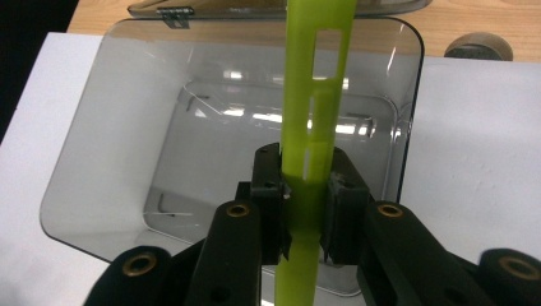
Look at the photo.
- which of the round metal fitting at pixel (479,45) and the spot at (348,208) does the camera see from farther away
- the round metal fitting at pixel (479,45)
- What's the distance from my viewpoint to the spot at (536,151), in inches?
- 7.7 in
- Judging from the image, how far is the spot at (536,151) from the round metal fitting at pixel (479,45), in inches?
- 4.0 in
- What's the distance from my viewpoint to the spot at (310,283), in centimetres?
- 10.5 cm
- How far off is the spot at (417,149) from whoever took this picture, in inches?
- 8.6 in
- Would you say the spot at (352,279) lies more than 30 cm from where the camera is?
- no
